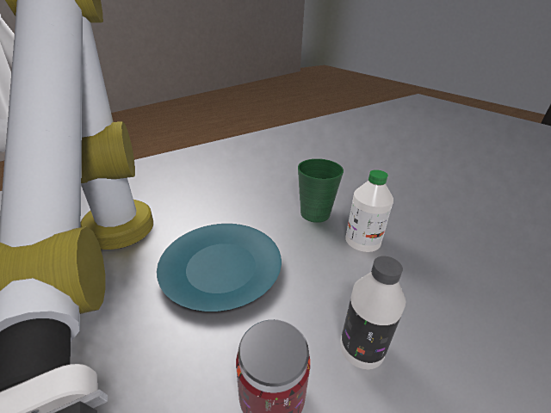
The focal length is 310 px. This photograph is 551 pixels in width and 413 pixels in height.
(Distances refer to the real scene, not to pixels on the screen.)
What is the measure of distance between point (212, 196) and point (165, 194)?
0.109m

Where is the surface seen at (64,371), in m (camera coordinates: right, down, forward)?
(-0.169, 0.132, 0.245)

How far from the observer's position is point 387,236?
2.004 ft

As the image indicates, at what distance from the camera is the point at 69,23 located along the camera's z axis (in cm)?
40.5

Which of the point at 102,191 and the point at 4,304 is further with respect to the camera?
the point at 102,191

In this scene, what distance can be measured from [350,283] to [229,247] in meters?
0.223

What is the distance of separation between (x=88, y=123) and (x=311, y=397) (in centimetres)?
49.4

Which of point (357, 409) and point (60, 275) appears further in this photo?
point (357, 409)

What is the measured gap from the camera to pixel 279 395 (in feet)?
0.945

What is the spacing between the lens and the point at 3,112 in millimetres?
506

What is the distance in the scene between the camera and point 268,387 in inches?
11.06

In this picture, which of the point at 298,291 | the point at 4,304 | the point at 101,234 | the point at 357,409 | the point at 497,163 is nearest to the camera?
the point at 4,304

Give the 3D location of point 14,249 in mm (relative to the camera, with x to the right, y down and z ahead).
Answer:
(-259, 43, 305)

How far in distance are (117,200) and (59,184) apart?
0.200 meters

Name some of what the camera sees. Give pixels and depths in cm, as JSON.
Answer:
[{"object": "bottle", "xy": [373, 314], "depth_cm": 33.2}, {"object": "jar", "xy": [272, 368], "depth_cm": 29.1}, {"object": "plate", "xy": [219, 267], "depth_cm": 52.4}]

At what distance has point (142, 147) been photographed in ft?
8.534

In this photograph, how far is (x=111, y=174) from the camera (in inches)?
19.73

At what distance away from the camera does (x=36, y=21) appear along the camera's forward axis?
37.9 cm
